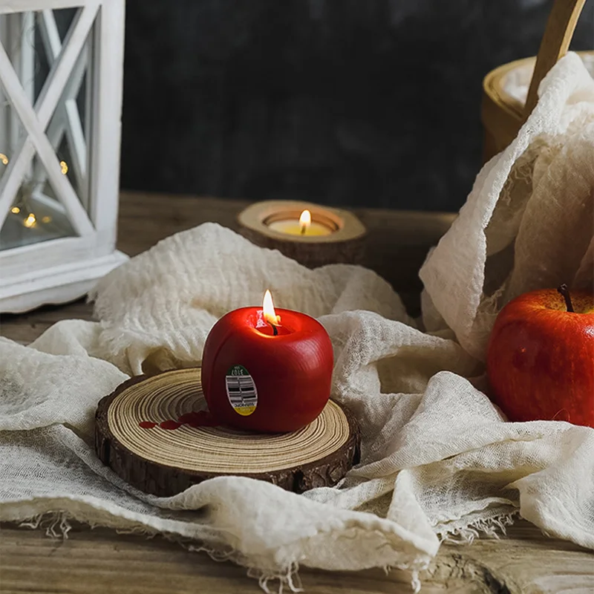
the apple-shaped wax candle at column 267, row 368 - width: 7 centimetres
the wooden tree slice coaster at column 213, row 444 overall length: 15 centimetres
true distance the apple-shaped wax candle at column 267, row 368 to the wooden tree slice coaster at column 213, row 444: 5 centimetres
